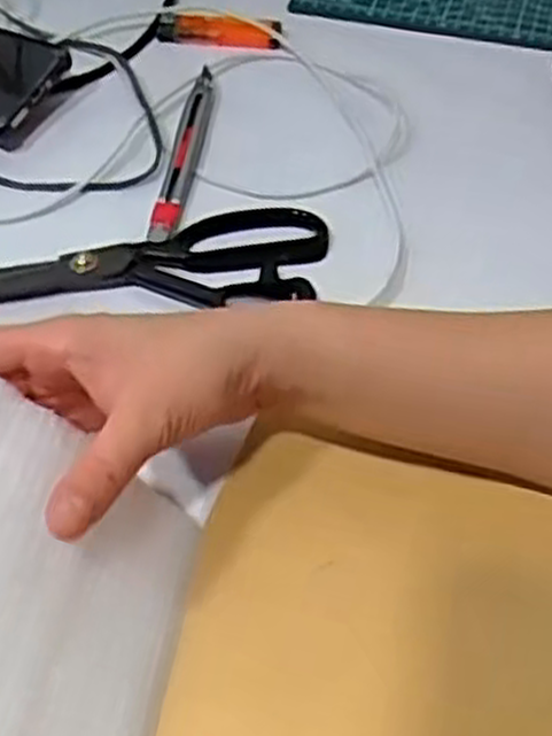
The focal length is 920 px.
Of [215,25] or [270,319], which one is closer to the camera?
[270,319]

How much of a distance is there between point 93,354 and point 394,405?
13.1cm

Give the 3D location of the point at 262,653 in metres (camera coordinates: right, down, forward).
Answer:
(-0.007, 0.119, 0.385)

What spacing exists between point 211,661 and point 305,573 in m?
0.055

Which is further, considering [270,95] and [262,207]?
[270,95]

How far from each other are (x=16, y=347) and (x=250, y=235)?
188 mm

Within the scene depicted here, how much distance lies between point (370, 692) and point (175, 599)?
3.49 inches

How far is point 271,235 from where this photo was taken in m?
0.522

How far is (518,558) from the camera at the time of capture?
41.4 centimetres

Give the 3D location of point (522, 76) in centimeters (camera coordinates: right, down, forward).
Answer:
(15.8, -18.8, 60.7)

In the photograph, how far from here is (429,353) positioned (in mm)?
396

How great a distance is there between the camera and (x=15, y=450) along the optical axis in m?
0.345

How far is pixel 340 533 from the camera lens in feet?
1.354

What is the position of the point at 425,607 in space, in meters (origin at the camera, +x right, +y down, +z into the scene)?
(0.062, 0.102, 0.400)

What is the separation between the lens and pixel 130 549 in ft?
1.265

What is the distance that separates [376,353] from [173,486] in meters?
0.115

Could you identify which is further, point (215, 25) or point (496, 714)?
point (215, 25)

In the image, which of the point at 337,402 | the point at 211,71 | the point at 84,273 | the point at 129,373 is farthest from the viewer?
the point at 211,71

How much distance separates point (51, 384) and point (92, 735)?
14.1cm

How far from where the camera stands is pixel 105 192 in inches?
21.48

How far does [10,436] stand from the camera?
0.344 m

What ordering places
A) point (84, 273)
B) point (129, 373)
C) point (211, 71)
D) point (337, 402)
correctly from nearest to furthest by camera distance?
point (129, 373) < point (337, 402) < point (84, 273) < point (211, 71)

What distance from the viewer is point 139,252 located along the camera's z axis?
0.510 metres
